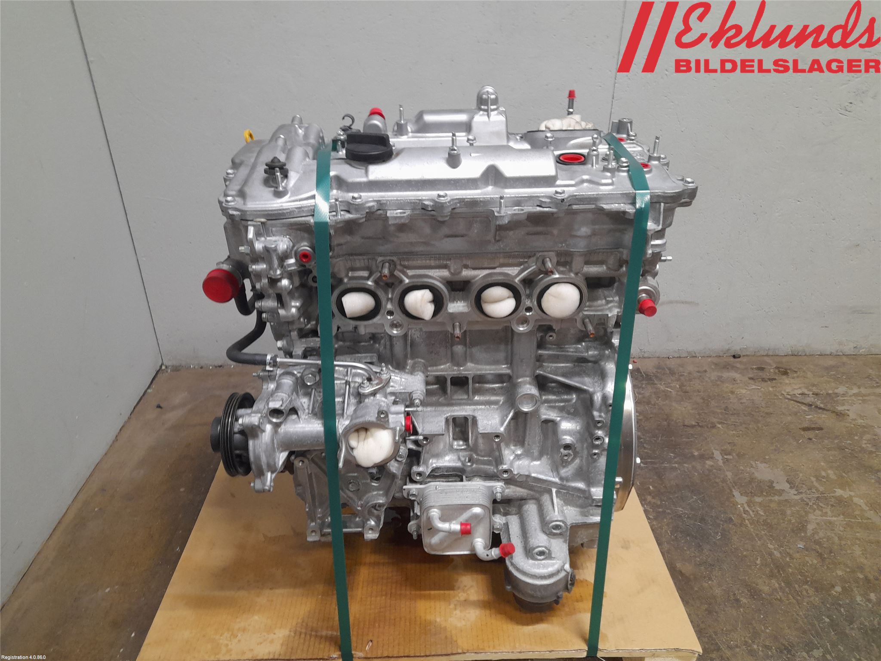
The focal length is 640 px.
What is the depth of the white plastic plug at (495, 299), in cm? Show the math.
Edges: (480, 301), (516, 301)
Real size ≈ 4.5 cm
Size in the image = 516 − 480 = 36 px
Depth = focal length × real size ÷ size in the image = 640 × 4.5 ÷ 36 = 80.0 cm
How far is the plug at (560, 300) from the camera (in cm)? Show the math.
Edges: (540, 300), (581, 300)
Real size ≈ 5.1 cm
Size in the image = 581 − 540 = 41 px
Depth = focal length × real size ÷ size in the image = 640 × 5.1 ÷ 41 = 79.6 cm
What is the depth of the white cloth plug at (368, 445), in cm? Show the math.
Edges: (347, 443), (395, 443)
Real size ≈ 6.3 cm
Size in the image = 395 − 347 = 48 px
Depth = focal length × real size ÷ size in the image = 640 × 6.3 ÷ 48 = 84.0 cm
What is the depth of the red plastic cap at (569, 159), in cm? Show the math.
Edges: (557, 159), (585, 157)
Real size ≈ 3.5 cm
Size in the image = √((585 − 557)² + (159 − 157)²) = 28 px
Depth = focal length × real size ÷ size in the image = 640 × 3.5 ÷ 28 = 80.0 cm
